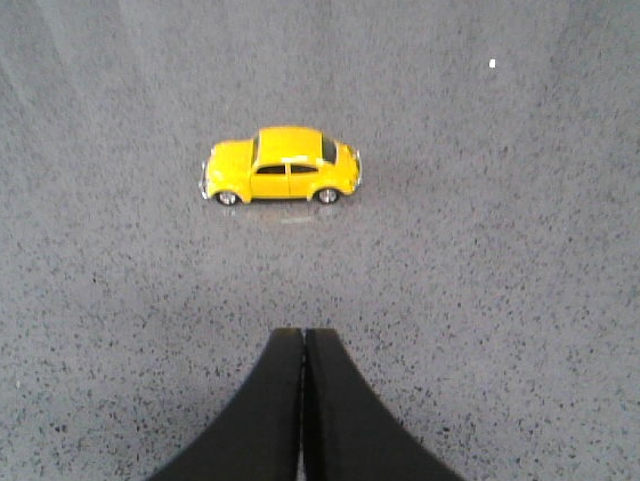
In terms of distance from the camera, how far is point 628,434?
0.287 metres

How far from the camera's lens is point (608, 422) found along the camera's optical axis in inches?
11.47

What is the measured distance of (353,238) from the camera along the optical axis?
0.366m

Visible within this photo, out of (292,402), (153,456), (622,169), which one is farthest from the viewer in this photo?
(622,169)

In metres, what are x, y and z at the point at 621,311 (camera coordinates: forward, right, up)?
(0.330, 0.172, -0.040)

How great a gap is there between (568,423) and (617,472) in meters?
0.029

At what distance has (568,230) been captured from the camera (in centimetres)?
36.6

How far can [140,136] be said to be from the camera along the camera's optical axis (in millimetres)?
429

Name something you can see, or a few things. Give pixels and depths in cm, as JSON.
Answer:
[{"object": "beetle", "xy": [281, 165], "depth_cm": 36.1}]

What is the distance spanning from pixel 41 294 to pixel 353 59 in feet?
1.005

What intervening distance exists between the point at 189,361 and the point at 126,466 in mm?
61

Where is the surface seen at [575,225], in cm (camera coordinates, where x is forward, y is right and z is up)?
(36.8, 16.4, 1.0)

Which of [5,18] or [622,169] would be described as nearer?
[622,169]

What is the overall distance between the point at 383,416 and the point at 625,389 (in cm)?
27.2

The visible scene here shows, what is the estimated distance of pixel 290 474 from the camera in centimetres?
6.9

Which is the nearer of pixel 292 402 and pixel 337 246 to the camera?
pixel 292 402

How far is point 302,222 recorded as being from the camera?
1.229ft

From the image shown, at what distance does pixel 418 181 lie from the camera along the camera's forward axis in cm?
39.5
